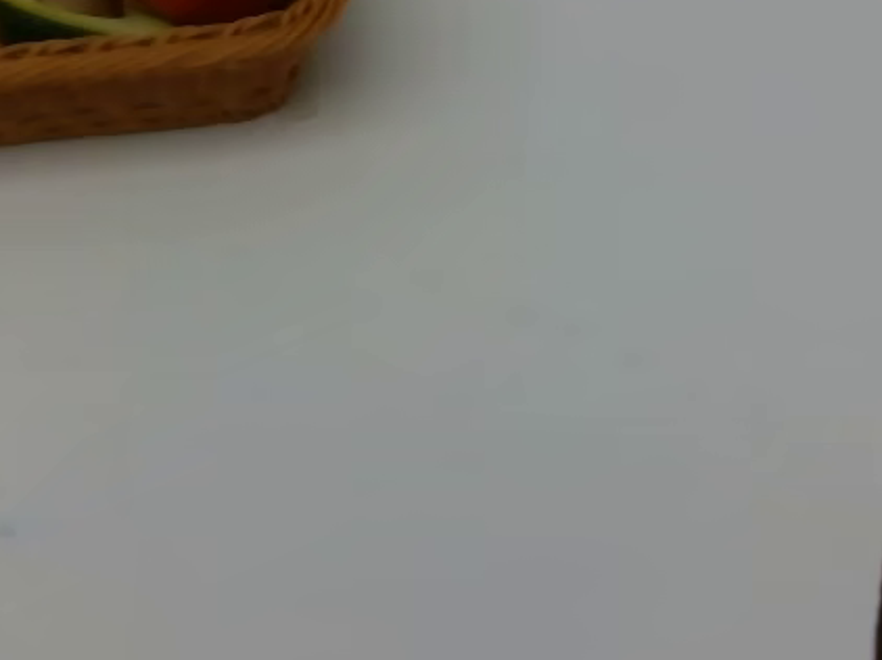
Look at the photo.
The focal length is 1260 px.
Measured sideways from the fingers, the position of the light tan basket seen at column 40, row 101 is 0.128 m left.
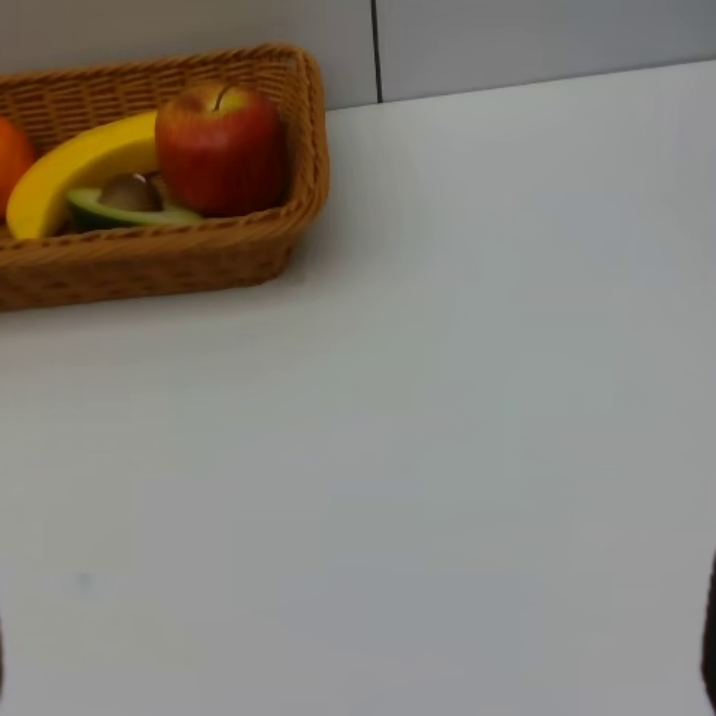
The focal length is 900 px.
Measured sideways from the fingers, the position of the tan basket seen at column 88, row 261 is 0.131 m left.
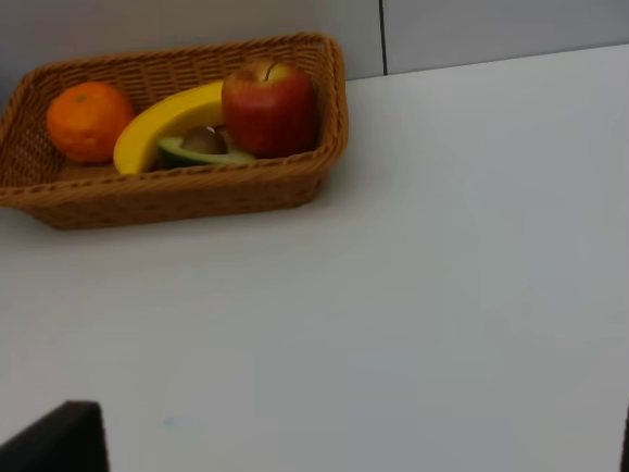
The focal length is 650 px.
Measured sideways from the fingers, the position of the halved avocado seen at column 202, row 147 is 0.117 m left.
